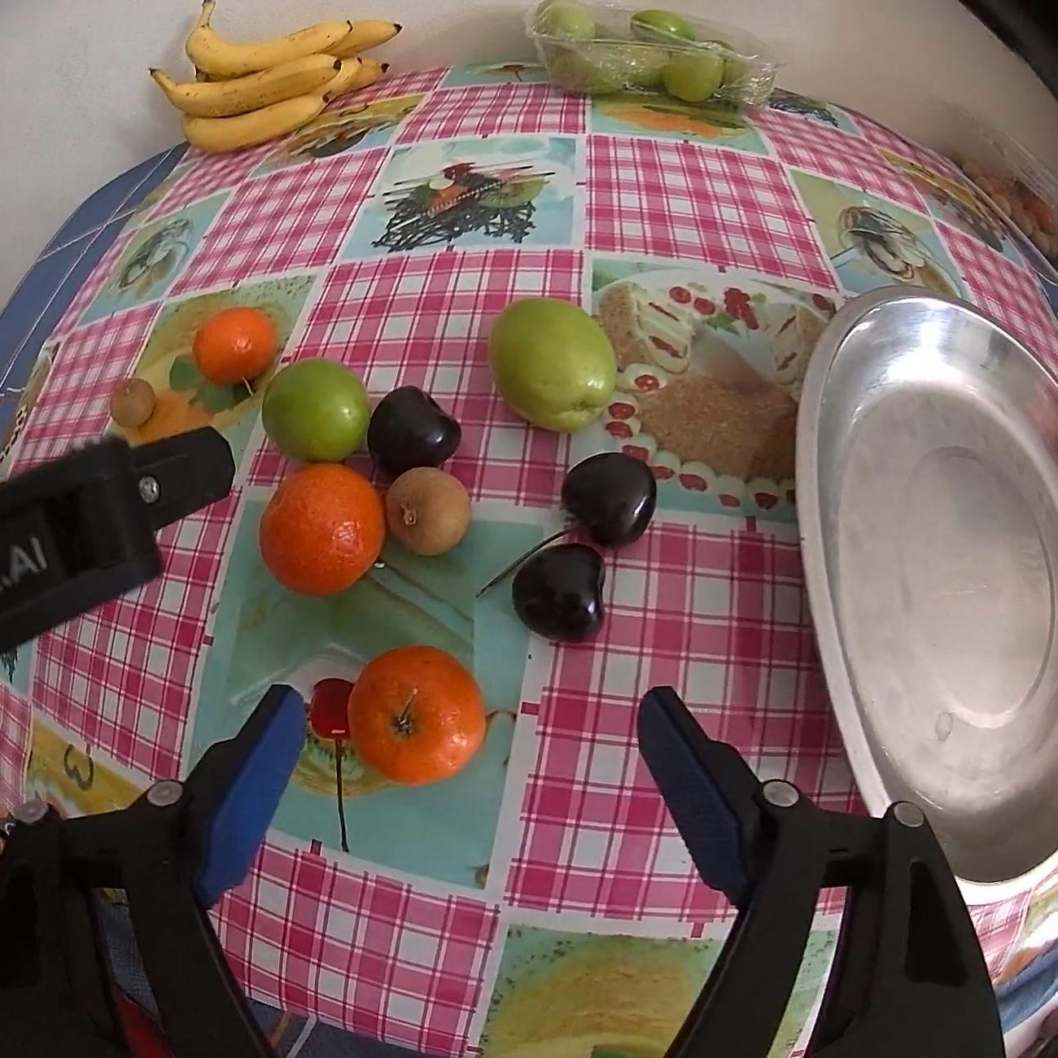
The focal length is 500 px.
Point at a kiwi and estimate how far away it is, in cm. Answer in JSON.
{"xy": [430, 511], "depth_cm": 13.7}
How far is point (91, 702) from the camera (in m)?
0.17
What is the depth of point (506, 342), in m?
0.14
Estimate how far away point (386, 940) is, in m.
0.12
